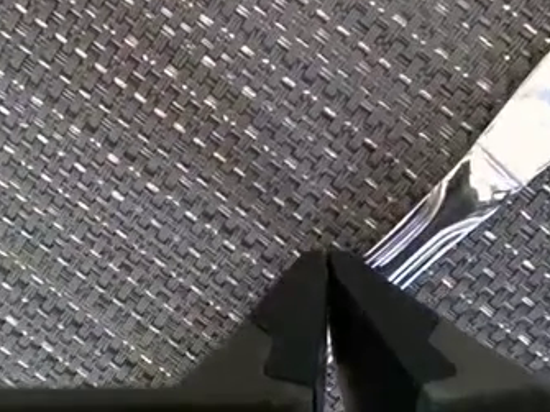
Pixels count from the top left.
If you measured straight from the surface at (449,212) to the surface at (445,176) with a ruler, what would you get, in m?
0.008 meters
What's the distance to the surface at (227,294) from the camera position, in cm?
12.1 centimeters, roughly.
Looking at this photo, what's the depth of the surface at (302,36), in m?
Somewhere near 0.107 meters.
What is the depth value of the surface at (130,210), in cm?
Roughly 11.9 centimeters.
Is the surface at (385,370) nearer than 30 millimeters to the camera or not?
no
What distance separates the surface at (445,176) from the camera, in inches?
Depth: 4.3 inches.
